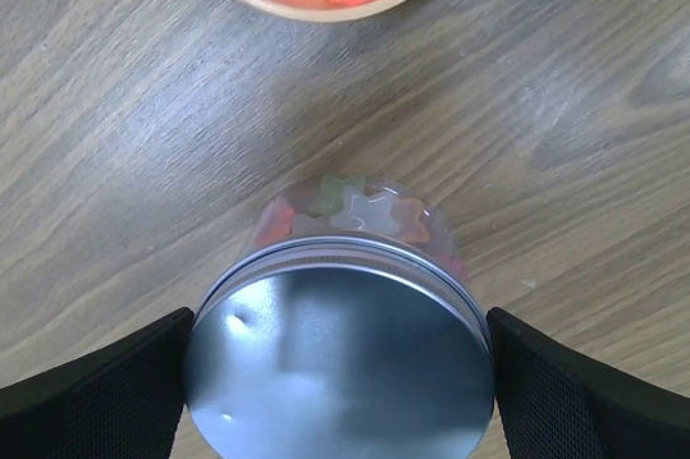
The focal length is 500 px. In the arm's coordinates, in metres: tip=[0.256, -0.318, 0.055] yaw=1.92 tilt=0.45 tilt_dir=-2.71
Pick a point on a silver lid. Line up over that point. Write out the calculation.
Silver lid: at (339, 370)
Where the gripper would land: (337, 318)
Gap right in the picture ≈ 0.003 m
Gap up in the picture ≈ 0.005 m (as if seen from straight overhead; perspective puts the point's pixel below the landing spot)
Picture right, in the arm's axes = (cos(yaw), sin(yaw)) = (cos(1.92), sin(1.92)) = (-0.342, 0.940)
Picture up, in the arm's axes = (-sin(yaw), cos(yaw)) = (-0.940, -0.342)
Move = gap right * picture right + gap up * picture up = 0.003 * (-0.342, 0.940) + 0.005 * (-0.940, -0.342) = (-0.006, 0.001) m
New position = tip + move = (0.256, -0.318) + (-0.006, 0.001) = (0.250, -0.317) m
Distance to move = sqrt((-0.006)^2 + 0.001^2) = 0.006 m
Lined up before moving (within 0.02 m)? 0.006 < 0.02, so yes
